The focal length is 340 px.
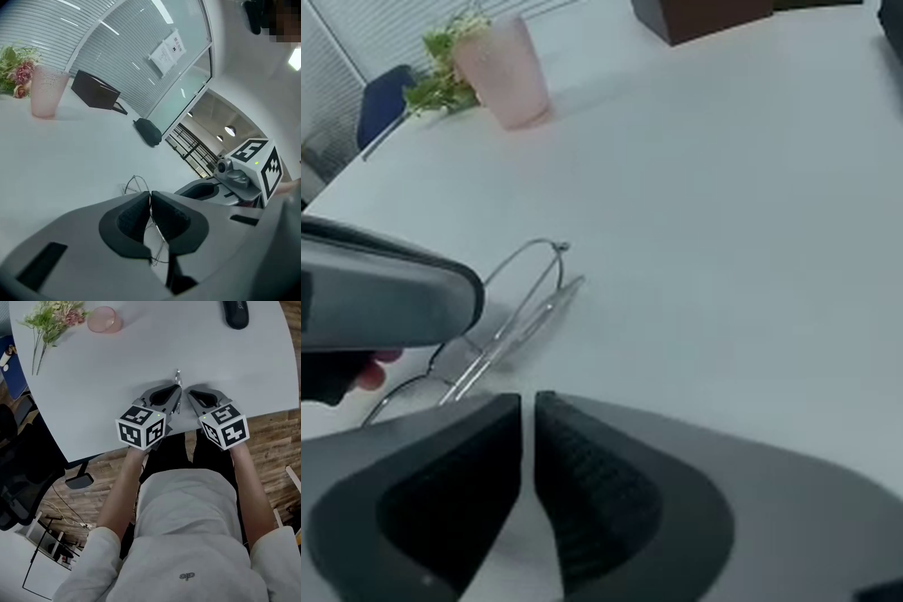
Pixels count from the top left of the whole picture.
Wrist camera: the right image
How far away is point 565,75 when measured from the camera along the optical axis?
35.7cm

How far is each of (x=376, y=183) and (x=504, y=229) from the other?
293 mm

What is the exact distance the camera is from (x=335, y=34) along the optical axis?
0.753 metres

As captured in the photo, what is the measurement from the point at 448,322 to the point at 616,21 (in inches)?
22.14

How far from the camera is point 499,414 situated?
3.92 inches

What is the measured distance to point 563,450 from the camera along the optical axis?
97 mm

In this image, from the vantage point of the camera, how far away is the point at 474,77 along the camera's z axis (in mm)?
250

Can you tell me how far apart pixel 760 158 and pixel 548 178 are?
143mm

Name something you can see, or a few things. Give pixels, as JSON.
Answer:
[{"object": "glasses", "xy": [512, 286]}]

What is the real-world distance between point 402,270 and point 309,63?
1.701m

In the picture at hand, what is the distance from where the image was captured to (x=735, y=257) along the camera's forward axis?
6.16 inches

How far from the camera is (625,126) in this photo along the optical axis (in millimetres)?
245

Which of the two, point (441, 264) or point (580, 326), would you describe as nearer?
point (441, 264)

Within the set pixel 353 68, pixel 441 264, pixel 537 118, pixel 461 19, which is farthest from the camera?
pixel 353 68

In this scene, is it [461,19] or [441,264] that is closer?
[441,264]

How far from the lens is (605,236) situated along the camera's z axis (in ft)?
0.620

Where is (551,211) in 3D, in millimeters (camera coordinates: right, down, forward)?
(-32, -58, 215)

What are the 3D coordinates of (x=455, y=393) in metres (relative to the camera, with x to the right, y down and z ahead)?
(-0.072, 0.049, 0.162)
